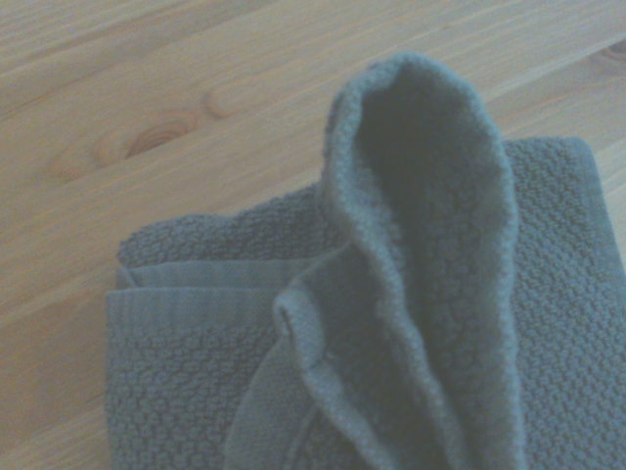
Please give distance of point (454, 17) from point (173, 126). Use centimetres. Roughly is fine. 15 centimetres.
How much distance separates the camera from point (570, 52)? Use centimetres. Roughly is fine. 30 centimetres.
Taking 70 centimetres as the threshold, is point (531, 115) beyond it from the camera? No.
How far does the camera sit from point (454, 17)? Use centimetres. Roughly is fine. 30 centimetres.
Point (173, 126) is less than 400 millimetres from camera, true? Yes.
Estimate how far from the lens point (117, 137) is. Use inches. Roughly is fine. 11 inches.
